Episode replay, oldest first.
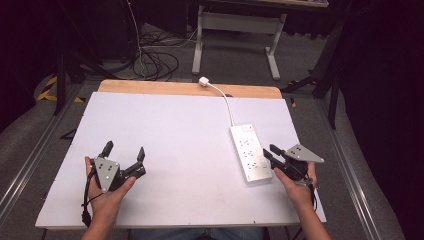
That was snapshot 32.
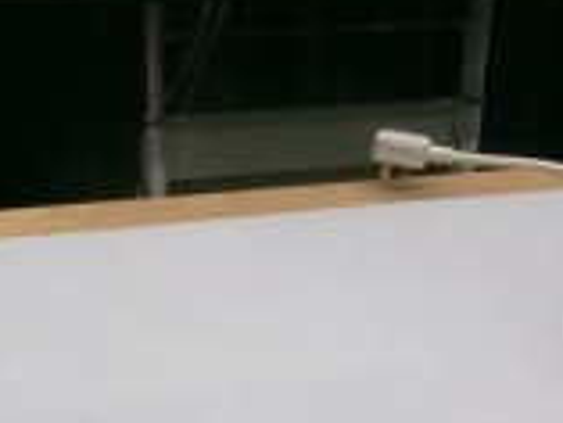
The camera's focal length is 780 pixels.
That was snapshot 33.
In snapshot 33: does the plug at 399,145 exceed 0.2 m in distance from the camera Yes
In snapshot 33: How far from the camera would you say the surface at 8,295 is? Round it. Around 0.4 m
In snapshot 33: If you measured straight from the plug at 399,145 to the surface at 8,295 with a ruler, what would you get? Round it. Around 0.3 m
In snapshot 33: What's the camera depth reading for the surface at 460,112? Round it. Around 2.1 m
